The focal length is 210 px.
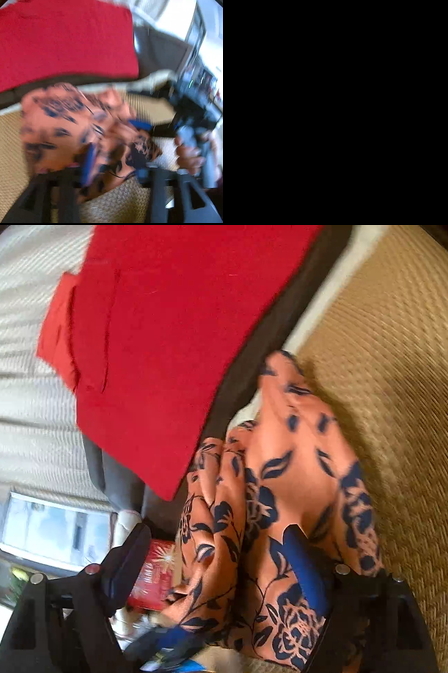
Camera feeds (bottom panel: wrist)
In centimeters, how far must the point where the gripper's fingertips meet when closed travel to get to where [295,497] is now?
7.5

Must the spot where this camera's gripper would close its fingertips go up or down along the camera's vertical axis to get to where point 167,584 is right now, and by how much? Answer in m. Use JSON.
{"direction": "down", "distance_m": 0.519}

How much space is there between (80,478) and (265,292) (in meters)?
1.387

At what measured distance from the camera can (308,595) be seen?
0.219 ft

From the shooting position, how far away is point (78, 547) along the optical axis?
1.153 metres

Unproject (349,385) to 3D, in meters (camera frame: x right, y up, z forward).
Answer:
(0.126, 0.065, 0.179)

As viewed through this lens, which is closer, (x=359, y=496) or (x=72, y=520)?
(x=359, y=496)

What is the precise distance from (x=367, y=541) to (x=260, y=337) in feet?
1.265

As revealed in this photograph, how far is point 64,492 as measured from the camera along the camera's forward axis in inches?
46.77

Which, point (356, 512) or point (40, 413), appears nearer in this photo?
point (356, 512)

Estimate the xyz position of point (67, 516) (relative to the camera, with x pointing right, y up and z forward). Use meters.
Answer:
(-1.176, -0.492, 1.222)

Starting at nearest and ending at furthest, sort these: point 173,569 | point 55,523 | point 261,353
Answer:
point 261,353 < point 173,569 < point 55,523

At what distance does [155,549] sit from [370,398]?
36.23 inches

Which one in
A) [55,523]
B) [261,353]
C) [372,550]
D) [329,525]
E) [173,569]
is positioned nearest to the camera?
[372,550]

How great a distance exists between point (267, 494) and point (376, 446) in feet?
0.352

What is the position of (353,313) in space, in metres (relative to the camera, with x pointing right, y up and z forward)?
(0.150, 0.159, 0.173)

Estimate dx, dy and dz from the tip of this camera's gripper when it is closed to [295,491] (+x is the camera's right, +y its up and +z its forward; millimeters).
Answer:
(64, 12, 39)

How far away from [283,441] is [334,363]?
0.118 m

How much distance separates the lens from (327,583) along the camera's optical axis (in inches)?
2.47

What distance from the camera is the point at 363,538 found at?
0.104 metres

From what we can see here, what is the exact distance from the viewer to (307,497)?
15.5 cm

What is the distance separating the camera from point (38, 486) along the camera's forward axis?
43.09 inches

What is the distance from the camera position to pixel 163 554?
0.810 metres

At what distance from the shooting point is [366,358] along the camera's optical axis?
0.159 meters

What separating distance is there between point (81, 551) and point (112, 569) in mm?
1618

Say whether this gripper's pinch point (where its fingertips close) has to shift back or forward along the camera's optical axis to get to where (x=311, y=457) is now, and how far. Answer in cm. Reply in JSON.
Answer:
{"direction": "forward", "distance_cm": 2.9}

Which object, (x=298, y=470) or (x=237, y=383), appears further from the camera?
(x=237, y=383)
